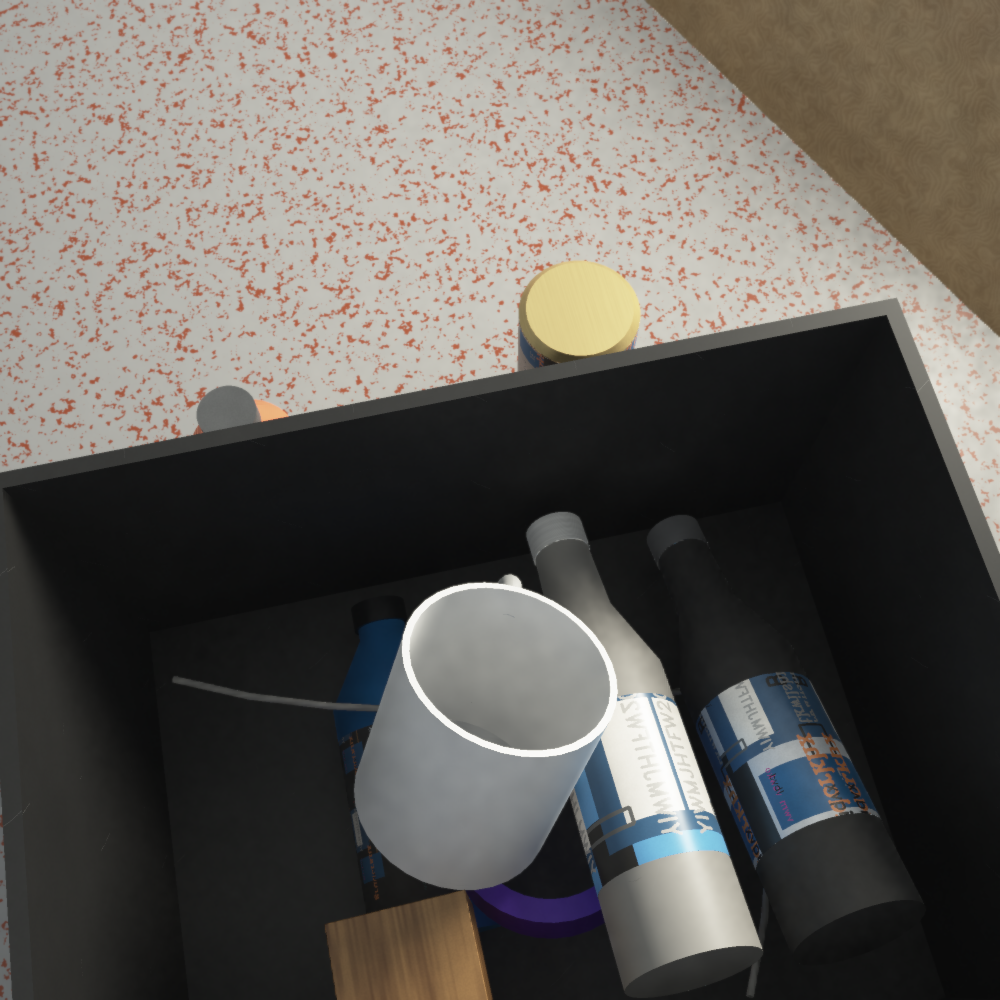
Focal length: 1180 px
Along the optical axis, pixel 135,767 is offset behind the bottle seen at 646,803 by 10 cm.
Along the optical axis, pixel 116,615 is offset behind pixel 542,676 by 9 cm.
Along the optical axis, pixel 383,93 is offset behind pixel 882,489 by 28 cm.
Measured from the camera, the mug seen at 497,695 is 56 cm away.
